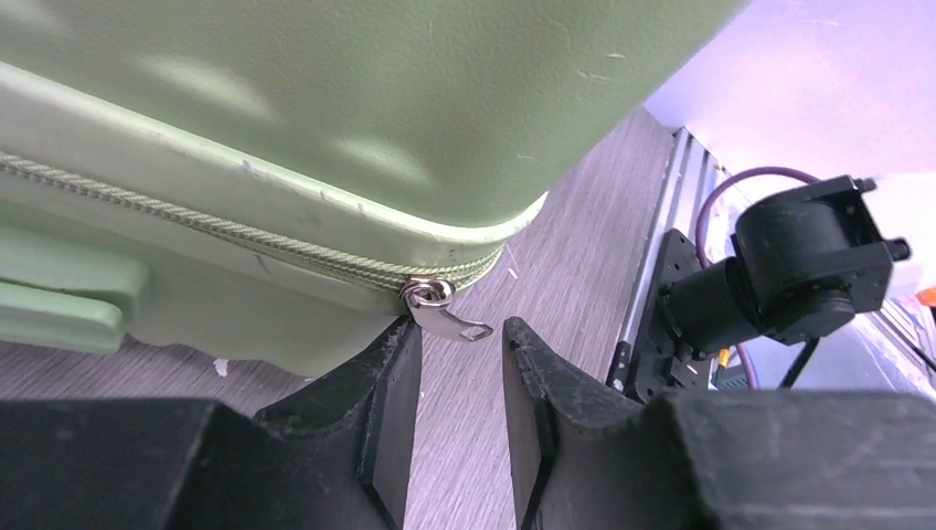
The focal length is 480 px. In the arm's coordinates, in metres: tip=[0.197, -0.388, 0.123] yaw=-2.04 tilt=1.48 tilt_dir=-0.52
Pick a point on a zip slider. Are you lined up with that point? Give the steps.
Zip slider: pixel (427, 295)
Going straight down, the gripper lands at: (460, 325)
Gap right in the image ≈ -0.021 m
Gap up in the image ≈ -0.006 m (measured in the arm's xy plane; from this camera angle, the point appears above the landing spot)
Image right, in the arm's axes = (cos(yaw), sin(yaw)) = (cos(-2.04), sin(-2.04)) = (-0.452, -0.892)
Image up, in the arm's axes = (-sin(yaw), cos(yaw)) = (0.892, -0.452)
Move = gap right × image right + gap up × image up = -0.021 × (-0.452, -0.892) + (-0.006) × (0.892, -0.452) = (0.004, 0.021) m
Target = tip + move = (0.197, -0.388) + (0.004, 0.021) = (0.201, -0.367) m
Distance to move = √(0.004² + 0.021²) = 0.021 m
Lined up (within 0.02 m)? 0.021 ≥ 0.02, so no
